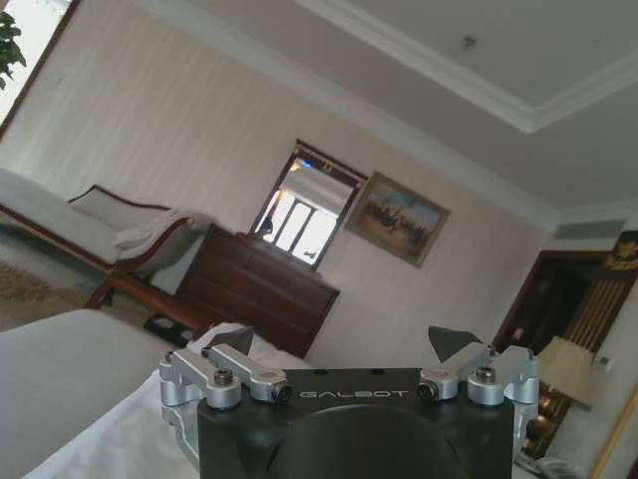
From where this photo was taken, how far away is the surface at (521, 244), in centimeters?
Its depth is about 364.2 centimeters.

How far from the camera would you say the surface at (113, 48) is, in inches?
Roughly 135.1 inches.

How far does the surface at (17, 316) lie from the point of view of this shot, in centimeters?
Depth: 202.0 centimeters.

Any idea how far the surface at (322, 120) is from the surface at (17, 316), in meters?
2.667 meters

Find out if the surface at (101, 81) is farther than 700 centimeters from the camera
nope

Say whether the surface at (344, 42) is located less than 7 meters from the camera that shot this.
yep

